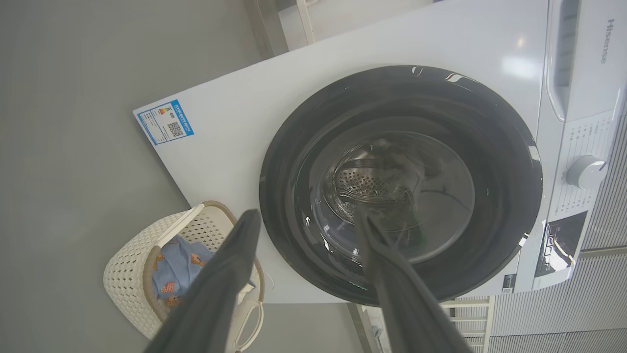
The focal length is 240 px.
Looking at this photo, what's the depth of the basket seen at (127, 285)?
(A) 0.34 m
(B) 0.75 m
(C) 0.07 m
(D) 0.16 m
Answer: A
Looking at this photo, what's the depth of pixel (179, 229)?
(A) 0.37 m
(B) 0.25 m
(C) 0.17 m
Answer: A
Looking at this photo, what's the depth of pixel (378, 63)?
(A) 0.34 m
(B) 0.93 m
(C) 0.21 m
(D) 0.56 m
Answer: A
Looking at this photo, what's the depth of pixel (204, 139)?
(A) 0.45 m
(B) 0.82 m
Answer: A
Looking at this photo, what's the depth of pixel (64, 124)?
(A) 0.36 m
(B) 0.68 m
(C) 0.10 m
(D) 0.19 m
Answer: A
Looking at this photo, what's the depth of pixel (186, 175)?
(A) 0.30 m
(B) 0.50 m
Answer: B
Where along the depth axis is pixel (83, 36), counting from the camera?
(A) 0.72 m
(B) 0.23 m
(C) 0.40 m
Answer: C
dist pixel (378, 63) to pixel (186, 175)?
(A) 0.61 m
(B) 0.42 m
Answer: B
